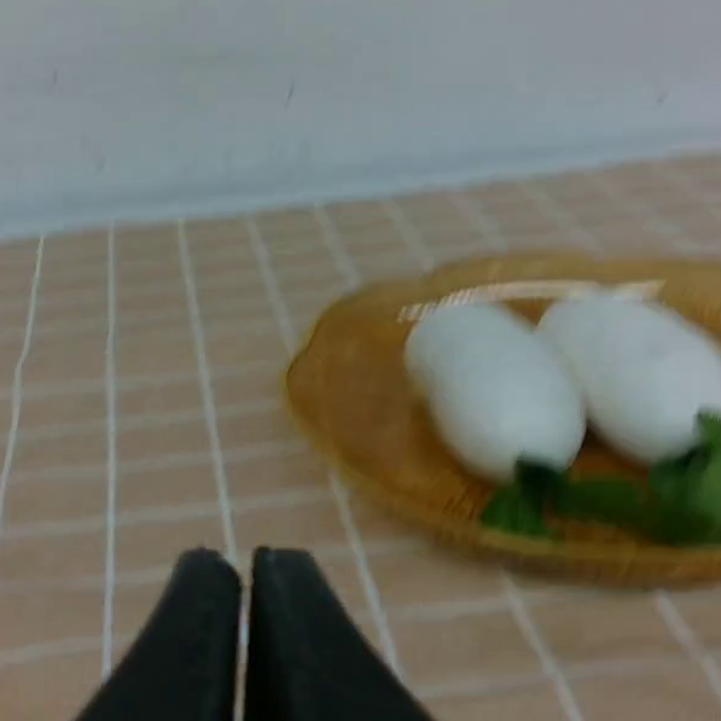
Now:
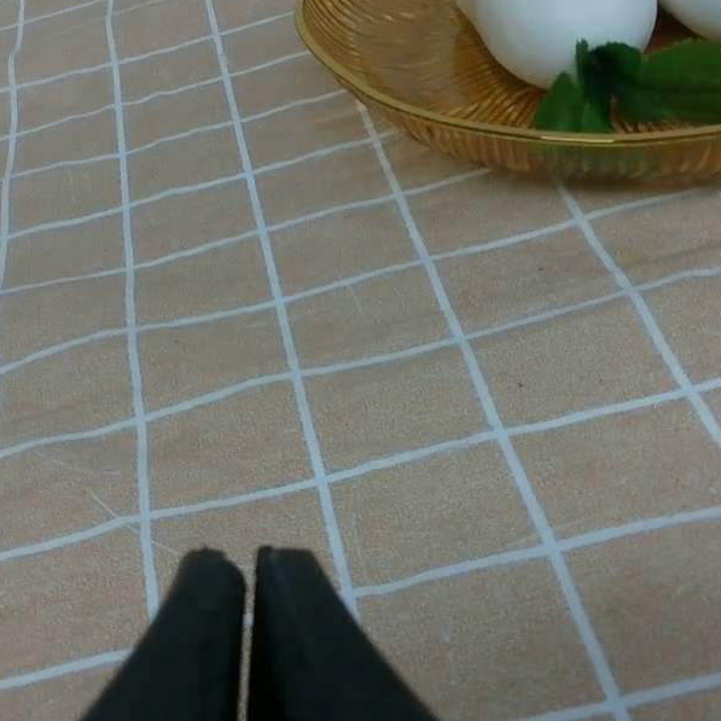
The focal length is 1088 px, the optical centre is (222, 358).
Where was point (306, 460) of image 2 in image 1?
out of view
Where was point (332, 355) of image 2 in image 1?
hidden
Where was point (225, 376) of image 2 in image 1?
hidden
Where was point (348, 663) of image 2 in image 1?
on the gripper
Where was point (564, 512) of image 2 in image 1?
out of view
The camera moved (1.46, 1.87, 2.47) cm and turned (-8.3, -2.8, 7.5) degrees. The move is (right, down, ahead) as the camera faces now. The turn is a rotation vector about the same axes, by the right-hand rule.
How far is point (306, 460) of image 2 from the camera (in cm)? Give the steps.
Same point in image 1: out of view, so can't triangulate
Depth ≈ 29.0 cm
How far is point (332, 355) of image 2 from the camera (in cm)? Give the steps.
Same point in image 1: hidden, so can't triangulate
Depth ≈ 31.9 cm
